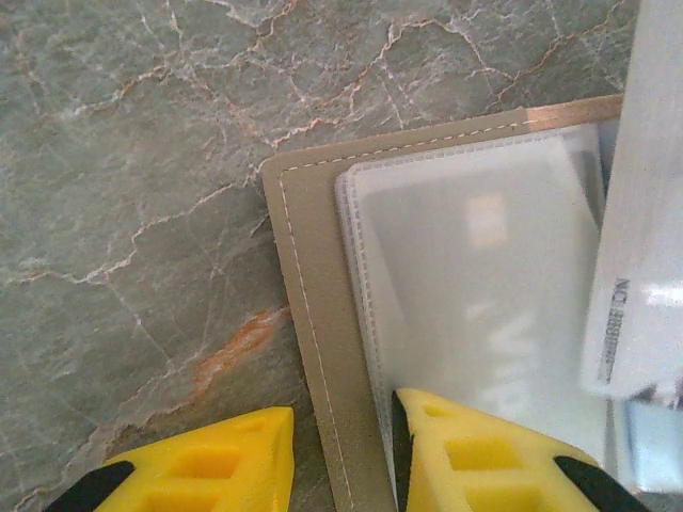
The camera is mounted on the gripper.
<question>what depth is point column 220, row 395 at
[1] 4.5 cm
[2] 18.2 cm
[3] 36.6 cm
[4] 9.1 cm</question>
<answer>[4]</answer>
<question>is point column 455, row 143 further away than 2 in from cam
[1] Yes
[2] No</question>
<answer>[1]</answer>
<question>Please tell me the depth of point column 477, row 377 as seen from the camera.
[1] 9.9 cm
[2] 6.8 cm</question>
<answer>[1]</answer>
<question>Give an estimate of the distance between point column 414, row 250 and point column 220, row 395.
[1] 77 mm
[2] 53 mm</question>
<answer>[2]</answer>
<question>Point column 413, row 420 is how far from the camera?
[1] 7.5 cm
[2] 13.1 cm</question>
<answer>[1]</answer>
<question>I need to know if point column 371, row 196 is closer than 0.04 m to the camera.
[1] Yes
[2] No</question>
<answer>[2]</answer>
